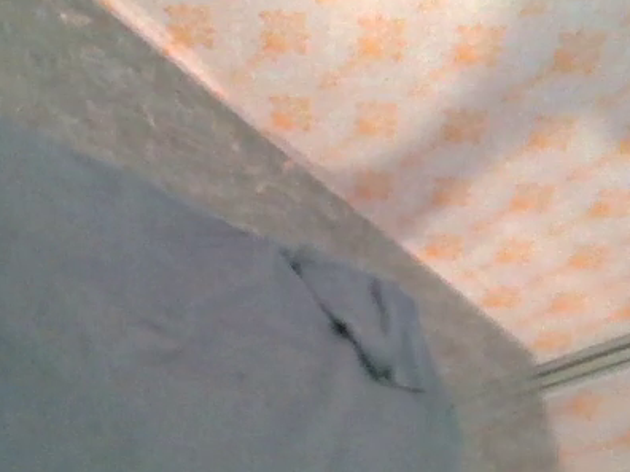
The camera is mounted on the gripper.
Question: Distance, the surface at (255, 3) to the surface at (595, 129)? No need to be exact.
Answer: 39 centimetres

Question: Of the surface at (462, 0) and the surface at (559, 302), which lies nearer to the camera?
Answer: The surface at (462, 0)

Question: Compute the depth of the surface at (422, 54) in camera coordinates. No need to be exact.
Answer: 66 centimetres

